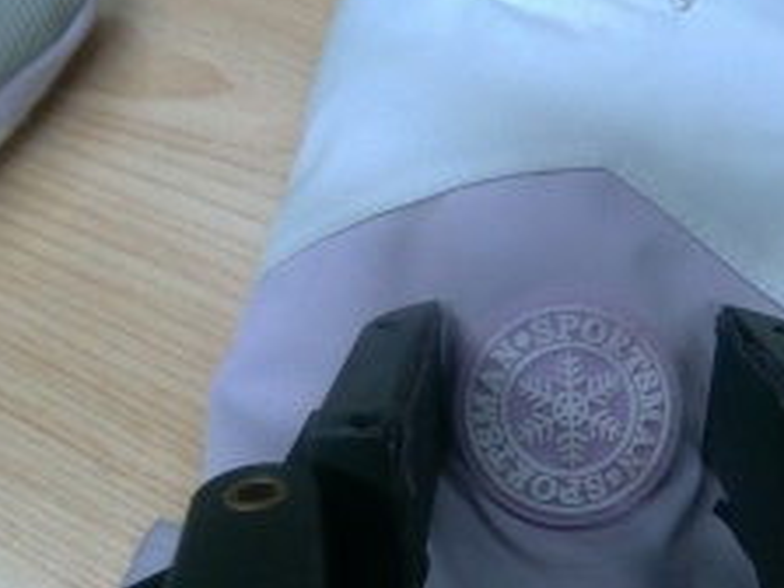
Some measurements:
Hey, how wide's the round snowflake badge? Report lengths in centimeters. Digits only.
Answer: 2.8
